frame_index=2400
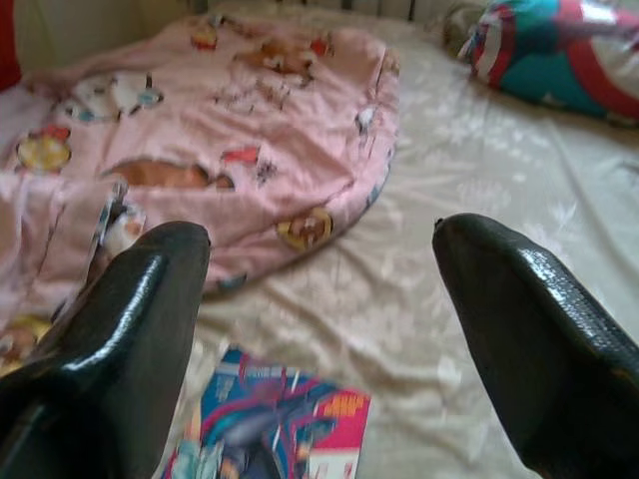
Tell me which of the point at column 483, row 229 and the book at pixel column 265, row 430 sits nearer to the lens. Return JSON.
{"answer": "point at column 483, row 229"}
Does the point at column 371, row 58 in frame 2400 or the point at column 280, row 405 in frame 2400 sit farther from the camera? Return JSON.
{"answer": "point at column 371, row 58 in frame 2400"}
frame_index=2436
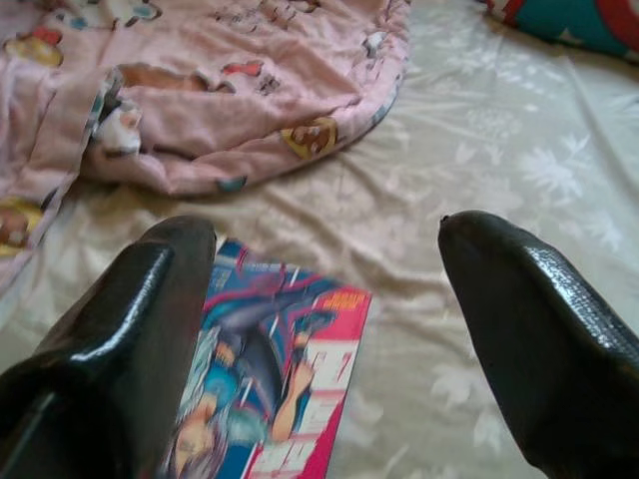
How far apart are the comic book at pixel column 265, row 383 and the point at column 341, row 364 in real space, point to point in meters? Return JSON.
{"answer_m": 0.061}
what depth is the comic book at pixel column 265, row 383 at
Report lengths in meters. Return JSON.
{"answer_m": 0.285}
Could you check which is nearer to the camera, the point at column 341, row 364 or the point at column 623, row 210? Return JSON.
{"answer": "point at column 341, row 364"}
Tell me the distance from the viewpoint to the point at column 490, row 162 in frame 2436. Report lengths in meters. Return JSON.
{"answer_m": 0.511}
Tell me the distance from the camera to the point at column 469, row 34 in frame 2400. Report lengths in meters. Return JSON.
{"answer_m": 0.915}
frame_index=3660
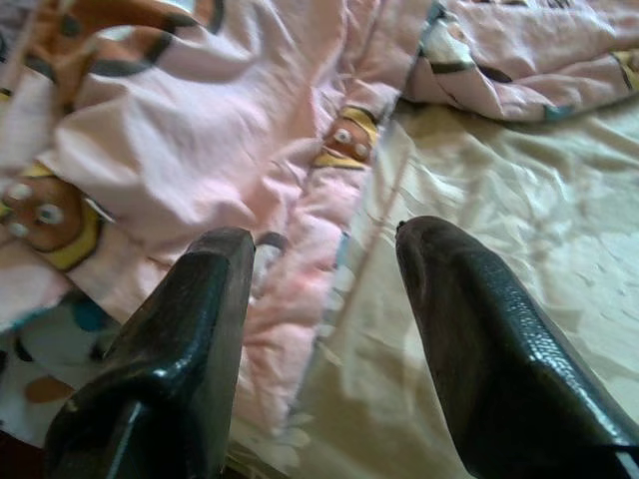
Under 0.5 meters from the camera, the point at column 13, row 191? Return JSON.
{"answer": true}
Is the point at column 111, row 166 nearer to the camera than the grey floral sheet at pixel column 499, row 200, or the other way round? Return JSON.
{"answer": "point at column 111, row 166"}
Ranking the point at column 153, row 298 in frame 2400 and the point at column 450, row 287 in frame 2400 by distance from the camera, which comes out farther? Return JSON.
{"answer": "point at column 450, row 287 in frame 2400"}
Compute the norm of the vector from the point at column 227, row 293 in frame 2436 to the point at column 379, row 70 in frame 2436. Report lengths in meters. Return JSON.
{"answer_m": 0.446}
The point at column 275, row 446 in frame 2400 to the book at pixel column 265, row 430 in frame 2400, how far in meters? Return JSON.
{"answer_m": 0.015}
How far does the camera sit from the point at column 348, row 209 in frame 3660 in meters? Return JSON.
{"answer_m": 0.296}
